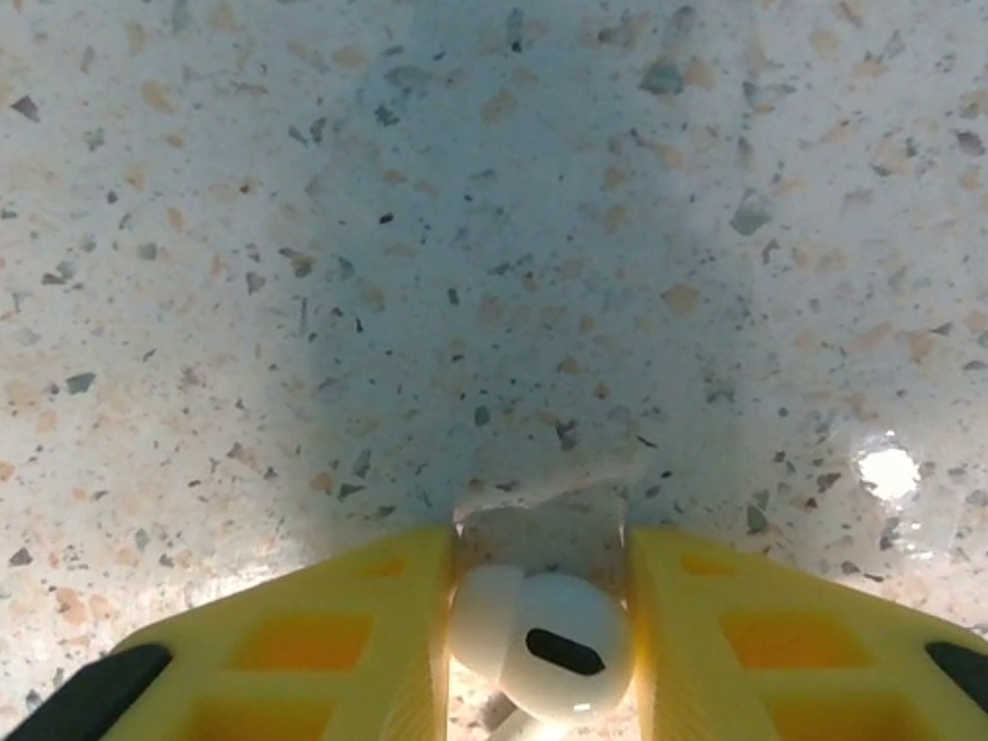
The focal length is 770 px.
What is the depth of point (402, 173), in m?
0.080
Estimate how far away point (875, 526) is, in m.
0.091
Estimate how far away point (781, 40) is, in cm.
7.6
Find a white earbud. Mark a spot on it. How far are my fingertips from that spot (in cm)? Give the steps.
Where the fingertips would meet: pixel (541, 563), depth ≈ 9.3 cm
White earbud: pixel (538, 642), depth ≈ 8.1 cm
Ahead = object depth − fingertip depth = 8.1 − 9.3 = -1.2 cm
Right of the fingertips ≈ -0.1 cm
Down from the fingertips ≈ 0.4 cm
Distance = √(ahead² + right² + down²) = √((-1.2)² + (-0.1)² + 0.4²) = 1.3 cm
